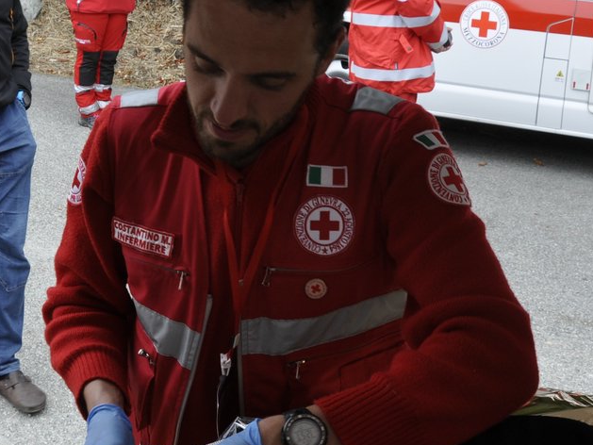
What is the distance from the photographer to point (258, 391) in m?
2.06

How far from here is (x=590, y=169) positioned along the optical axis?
8414mm

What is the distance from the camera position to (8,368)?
448 centimetres

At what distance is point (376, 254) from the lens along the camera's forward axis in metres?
2.03

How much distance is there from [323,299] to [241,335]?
0.18 meters

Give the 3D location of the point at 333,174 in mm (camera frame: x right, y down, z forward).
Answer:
(69, -94, 1978)

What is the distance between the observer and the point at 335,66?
28.0 feet

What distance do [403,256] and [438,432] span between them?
33cm

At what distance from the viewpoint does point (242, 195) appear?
6.47 ft

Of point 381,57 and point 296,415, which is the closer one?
point 296,415

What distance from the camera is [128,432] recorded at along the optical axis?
6.94ft

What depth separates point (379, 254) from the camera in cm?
203

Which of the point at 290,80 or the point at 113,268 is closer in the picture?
the point at 290,80

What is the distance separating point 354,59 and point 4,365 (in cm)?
320

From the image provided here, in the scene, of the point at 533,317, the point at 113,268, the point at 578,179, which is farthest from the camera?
the point at 578,179

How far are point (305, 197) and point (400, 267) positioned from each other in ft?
0.73

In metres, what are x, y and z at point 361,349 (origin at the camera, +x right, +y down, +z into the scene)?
(0.13, 0.25, 2.07)

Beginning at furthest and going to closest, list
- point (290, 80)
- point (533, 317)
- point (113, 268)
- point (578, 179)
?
point (578, 179) > point (533, 317) > point (113, 268) > point (290, 80)

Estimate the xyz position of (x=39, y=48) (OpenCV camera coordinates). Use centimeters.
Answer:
(-318, -215, 1203)

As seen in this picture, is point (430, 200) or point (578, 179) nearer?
point (430, 200)

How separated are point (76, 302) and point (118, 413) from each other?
27cm

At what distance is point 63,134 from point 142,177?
22.5ft

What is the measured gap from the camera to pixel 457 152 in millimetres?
8499
